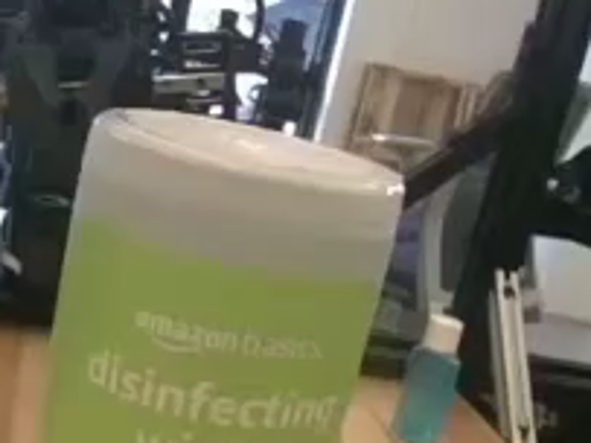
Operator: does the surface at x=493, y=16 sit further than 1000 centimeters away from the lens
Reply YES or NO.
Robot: NO
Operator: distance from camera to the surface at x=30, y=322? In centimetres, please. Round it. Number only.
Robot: 71
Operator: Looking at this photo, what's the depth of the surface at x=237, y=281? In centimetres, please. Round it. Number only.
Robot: 28
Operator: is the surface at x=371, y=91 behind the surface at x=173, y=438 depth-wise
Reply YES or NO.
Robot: YES
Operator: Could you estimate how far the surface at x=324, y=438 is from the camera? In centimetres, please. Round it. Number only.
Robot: 31
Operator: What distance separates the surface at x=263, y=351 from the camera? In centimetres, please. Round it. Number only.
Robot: 28
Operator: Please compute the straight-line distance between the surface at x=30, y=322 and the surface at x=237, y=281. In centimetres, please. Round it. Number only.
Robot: 48
